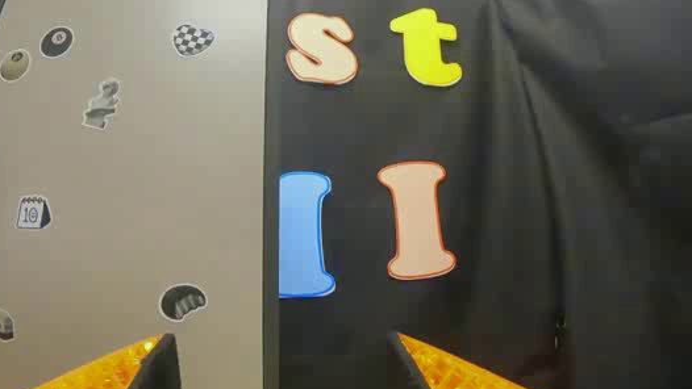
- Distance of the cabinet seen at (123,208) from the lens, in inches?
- 14.7 inches
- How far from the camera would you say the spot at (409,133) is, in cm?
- 99.8 centimetres
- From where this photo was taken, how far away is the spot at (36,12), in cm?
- 37.2 centimetres
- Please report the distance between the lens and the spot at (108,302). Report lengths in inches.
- 14.1 inches
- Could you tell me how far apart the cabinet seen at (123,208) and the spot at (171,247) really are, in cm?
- 6.8 centimetres
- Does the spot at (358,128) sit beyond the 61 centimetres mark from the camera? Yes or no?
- yes
